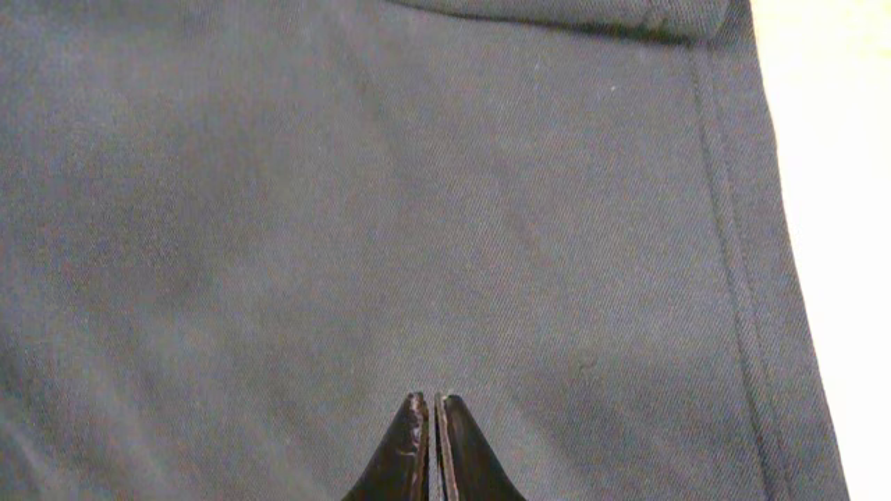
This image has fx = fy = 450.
**left or right for the dark fabric at pixel (359, 201)**
left

**In gripper-forward terms, how far away is the dark fabric at pixel (359, 201) from the tips? (in mm) A rough figure will do. Write numbers in words.**
seventy millimetres

**For alignment with the dark fabric at pixel (359, 201), how much vertical motion in the tool frame does the gripper need? (in mm) A rough figure will do. Write numbers in words.**
up twenty-three millimetres

